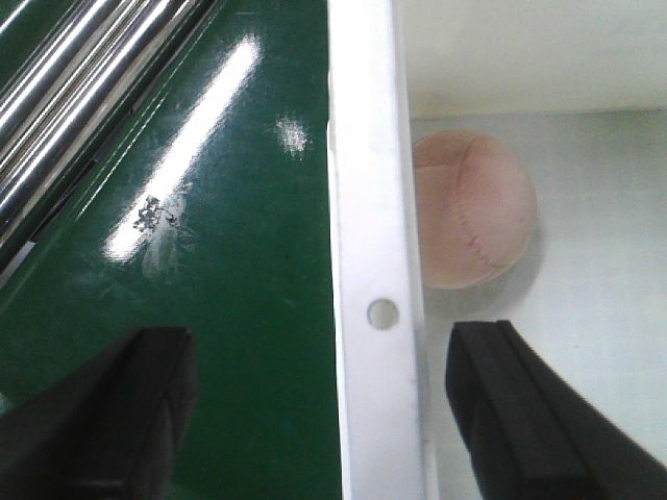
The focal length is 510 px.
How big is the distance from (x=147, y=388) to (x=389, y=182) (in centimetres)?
6.4

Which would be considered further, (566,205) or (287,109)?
(287,109)

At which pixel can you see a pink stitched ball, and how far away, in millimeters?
(474, 214), 270 millimeters

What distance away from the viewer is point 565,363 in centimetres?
30.6

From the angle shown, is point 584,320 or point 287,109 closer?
point 584,320

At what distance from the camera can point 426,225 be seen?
27.2cm

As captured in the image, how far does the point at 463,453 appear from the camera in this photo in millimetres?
278

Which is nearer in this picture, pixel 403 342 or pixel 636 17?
pixel 403 342

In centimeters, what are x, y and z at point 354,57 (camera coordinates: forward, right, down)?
(12.1, 0.8, -4.0)

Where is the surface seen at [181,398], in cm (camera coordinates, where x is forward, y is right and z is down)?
(10.0, -2.7, 3.3)

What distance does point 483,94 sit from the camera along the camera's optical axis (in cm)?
31.8

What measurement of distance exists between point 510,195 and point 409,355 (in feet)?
0.62

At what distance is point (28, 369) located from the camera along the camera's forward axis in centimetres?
34.4

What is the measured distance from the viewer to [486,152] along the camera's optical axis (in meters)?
0.28

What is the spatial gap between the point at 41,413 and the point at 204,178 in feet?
1.01

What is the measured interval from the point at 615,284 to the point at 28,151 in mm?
413

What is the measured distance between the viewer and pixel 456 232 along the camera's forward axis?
0.27 metres

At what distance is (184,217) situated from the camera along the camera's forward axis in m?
0.37
